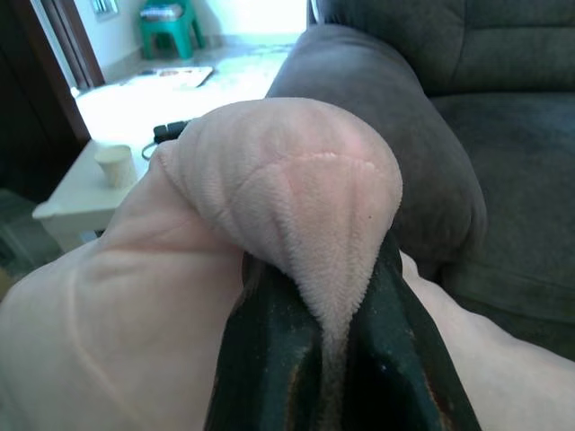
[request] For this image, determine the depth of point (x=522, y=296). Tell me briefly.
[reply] Point (x=522, y=296) lies at roughly 41.9 cm from the camera.
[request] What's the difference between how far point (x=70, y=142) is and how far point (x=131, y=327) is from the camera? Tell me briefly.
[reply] Behind point (x=131, y=327), at a greater camera distance, sits point (x=70, y=142), by 78.5 cm.
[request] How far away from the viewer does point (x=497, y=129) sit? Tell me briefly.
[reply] In camera coordinates, point (x=497, y=129) has a depth of 58.8 cm.
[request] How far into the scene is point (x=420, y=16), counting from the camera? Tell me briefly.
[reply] Point (x=420, y=16) has a depth from the camera of 72.0 cm.
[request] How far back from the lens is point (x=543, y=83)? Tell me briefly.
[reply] In this image, the depth of point (x=543, y=83) is roughly 76.5 cm.
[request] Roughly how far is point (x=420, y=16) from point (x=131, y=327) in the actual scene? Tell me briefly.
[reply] Point (x=420, y=16) and point (x=131, y=327) are 80.0 cm apart.
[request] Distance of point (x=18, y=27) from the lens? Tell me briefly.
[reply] Along the camera's viewing axis, point (x=18, y=27) is 76.5 cm out.
